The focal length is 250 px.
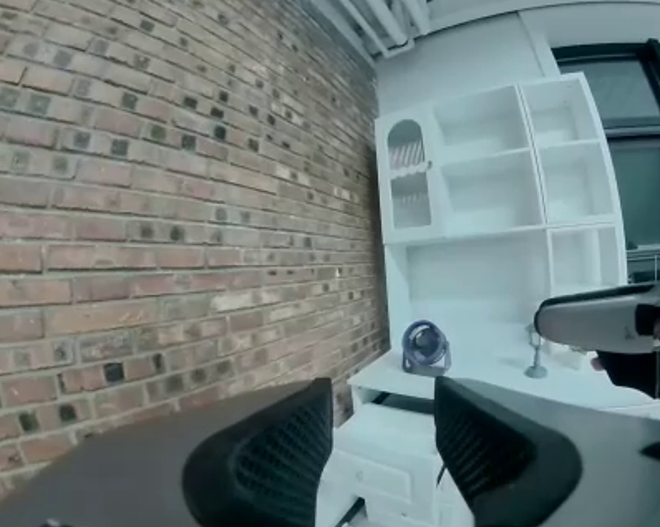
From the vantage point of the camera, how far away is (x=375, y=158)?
4.617ft

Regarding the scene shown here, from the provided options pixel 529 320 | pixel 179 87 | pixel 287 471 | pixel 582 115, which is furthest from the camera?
pixel 529 320

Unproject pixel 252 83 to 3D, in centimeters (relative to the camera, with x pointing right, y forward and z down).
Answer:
(-28.0, 73.6, -59.4)

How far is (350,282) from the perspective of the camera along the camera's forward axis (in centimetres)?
113.4

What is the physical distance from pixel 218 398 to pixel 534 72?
6.640ft

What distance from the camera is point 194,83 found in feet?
1.910

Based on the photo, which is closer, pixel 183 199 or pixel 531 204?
pixel 183 199

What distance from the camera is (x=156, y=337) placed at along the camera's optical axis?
1.700ft

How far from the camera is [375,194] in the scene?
1377mm

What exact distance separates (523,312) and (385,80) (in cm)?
171.8

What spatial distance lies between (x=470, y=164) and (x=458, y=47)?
1007mm

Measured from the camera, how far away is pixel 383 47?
1.229 metres

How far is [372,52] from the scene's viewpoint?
4.759 ft

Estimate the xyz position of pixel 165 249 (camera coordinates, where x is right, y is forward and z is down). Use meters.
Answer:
(-0.383, 0.550, -0.030)

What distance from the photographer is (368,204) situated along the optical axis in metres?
1.311

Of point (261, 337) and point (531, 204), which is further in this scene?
point (531, 204)

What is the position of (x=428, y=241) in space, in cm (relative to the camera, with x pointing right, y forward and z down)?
(43.2, 104.1, -9.9)

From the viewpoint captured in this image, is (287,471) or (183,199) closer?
(287,471)

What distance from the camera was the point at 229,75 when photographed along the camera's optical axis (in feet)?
2.182

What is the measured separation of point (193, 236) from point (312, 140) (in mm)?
628

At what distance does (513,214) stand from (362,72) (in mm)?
1264

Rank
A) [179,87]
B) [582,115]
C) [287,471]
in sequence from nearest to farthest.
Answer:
[287,471] → [179,87] → [582,115]

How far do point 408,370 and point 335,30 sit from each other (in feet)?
5.846
